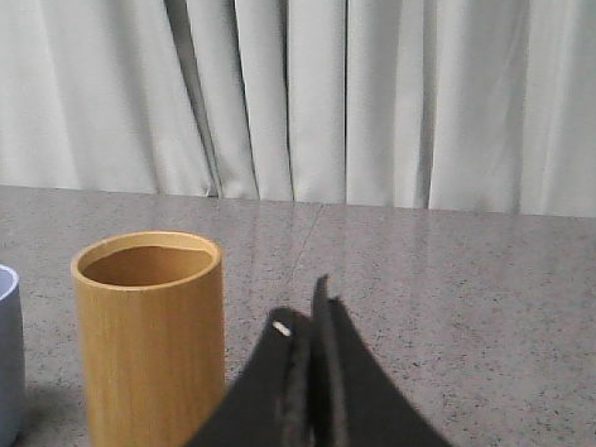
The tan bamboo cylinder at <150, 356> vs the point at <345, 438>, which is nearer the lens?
Should be the point at <345, 438>.

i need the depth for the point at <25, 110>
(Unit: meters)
Around 0.877 m.

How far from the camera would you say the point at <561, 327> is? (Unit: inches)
It's roughly 21.0 in from the lens.

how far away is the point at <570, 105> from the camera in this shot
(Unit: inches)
Estimated at 28.8 in.

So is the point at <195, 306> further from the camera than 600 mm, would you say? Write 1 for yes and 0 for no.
0

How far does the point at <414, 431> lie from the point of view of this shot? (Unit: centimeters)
Close to 7.5 cm.

